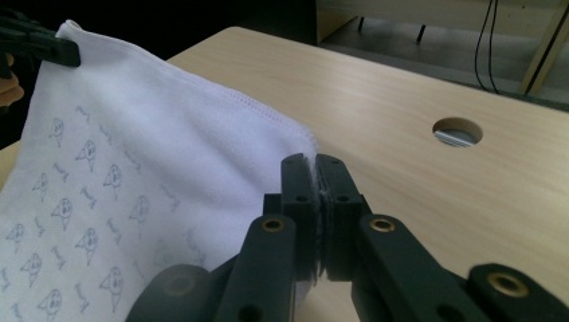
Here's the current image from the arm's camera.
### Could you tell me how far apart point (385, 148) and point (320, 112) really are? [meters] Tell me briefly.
The 3D distance between point (385, 148) and point (320, 112) comes to 0.108 m.

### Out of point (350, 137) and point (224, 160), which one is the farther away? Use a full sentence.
Of the pair point (350, 137) and point (224, 160), the one farther out is point (350, 137).

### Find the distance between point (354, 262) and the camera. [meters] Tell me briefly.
From the lens, point (354, 262) is about 0.078 m away.

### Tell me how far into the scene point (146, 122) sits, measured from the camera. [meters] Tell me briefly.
The photo places point (146, 122) at a depth of 0.192 m.

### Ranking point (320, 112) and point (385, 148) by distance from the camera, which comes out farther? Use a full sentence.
Seen from the camera, of point (320, 112) and point (385, 148) the further one is point (320, 112).

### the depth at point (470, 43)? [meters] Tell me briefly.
Point (470, 43) has a depth from the camera of 1.574 m.

